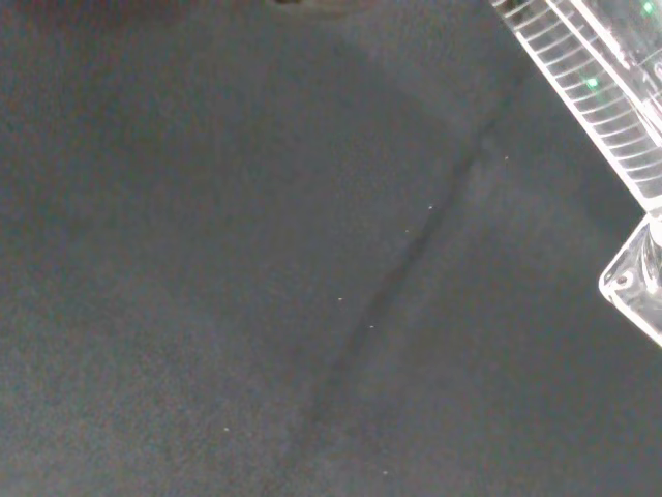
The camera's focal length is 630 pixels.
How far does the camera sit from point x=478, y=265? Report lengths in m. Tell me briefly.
The distance between the lens and point x=478, y=265 is 0.283 meters.
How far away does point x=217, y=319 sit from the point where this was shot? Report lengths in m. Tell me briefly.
The camera depth at point x=217, y=319 is 0.252 meters.
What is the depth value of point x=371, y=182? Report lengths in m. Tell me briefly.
The camera depth at point x=371, y=182 is 0.270 meters.
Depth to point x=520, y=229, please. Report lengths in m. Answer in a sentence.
From where the picture was taken, point x=520, y=229 is about 0.289 meters away.
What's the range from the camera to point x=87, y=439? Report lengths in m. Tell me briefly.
In camera coordinates, point x=87, y=439 has a depth of 0.239 meters.
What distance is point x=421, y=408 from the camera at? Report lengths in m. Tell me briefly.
Point x=421, y=408 is at a depth of 0.275 meters.
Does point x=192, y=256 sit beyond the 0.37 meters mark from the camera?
No
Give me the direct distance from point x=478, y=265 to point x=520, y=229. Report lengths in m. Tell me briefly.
The distance from point x=478, y=265 to point x=520, y=229 is 0.027 meters.
